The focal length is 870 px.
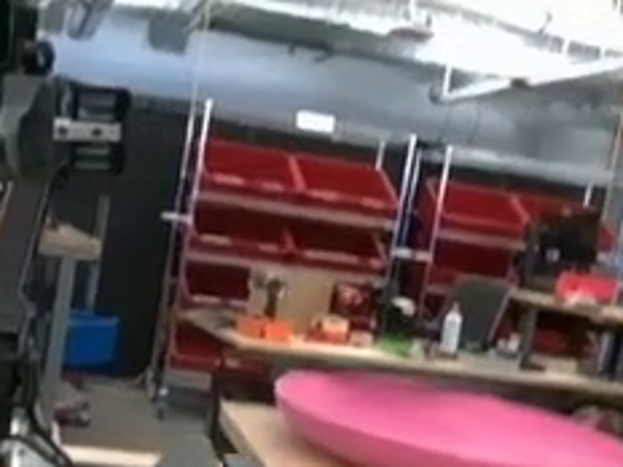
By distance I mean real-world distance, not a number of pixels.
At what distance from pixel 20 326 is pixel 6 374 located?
4.2 cm

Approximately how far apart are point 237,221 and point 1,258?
3.385 meters

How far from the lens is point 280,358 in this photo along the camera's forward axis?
2927mm

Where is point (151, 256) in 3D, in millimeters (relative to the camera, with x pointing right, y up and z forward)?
(-750, -105, 4024)

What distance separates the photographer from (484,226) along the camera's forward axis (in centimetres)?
458.4

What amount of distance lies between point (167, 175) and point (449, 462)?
3763mm

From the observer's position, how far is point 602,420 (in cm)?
319.7

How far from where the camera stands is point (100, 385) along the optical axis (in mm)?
3863

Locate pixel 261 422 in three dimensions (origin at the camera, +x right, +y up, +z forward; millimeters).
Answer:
(-30, -113, 517)

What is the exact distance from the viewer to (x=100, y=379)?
12.706 ft

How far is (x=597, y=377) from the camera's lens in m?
3.528

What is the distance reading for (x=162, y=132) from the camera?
4088mm

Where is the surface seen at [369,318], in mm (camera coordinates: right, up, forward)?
(211, -341, 3573)

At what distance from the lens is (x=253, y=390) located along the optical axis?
313.0 centimetres

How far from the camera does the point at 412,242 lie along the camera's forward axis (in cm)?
454.2

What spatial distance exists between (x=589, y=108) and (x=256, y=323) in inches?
132.93
